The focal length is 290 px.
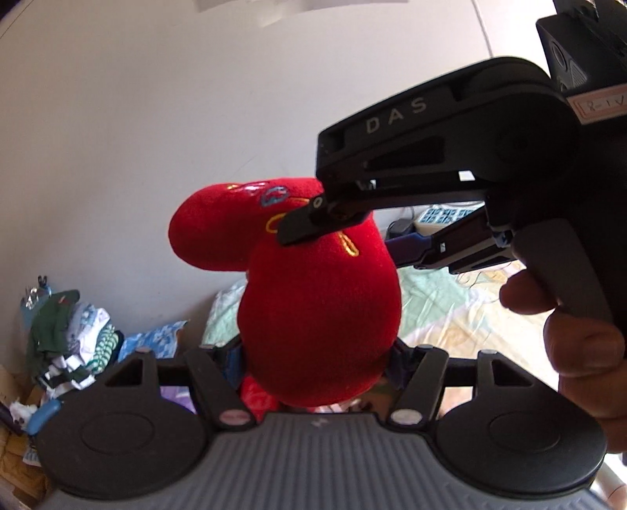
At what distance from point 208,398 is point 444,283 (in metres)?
0.462

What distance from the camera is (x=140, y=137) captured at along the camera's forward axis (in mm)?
521

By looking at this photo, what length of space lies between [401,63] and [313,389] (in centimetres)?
66.6

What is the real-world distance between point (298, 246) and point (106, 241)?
74.5cm

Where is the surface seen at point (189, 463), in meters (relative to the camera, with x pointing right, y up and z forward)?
(-0.026, -0.039, 0.042)

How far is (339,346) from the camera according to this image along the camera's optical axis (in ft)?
0.363

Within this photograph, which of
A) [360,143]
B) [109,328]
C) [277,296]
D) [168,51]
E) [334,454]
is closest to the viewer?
[334,454]

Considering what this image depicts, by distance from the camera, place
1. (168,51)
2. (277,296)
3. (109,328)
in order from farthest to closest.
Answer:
1. (109,328)
2. (168,51)
3. (277,296)

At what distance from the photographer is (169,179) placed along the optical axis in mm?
576

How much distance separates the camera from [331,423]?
5.8 centimetres

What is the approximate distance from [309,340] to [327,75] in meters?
0.592

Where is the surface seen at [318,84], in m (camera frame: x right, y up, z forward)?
(-0.011, 0.370, 0.533)

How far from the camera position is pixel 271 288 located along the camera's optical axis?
116 millimetres

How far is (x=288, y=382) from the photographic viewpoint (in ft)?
0.374

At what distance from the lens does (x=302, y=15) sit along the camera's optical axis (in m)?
0.453

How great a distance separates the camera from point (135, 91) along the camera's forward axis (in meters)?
0.469

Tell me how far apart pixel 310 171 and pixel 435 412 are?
1.977ft

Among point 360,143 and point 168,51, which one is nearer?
point 360,143

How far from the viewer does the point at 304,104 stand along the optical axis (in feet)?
1.806

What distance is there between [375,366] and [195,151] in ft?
1.982

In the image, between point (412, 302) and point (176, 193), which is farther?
point (176, 193)

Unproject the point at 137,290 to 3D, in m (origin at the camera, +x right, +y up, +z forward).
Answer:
(-0.508, -0.081, 0.677)

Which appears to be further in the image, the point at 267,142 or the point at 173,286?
the point at 173,286
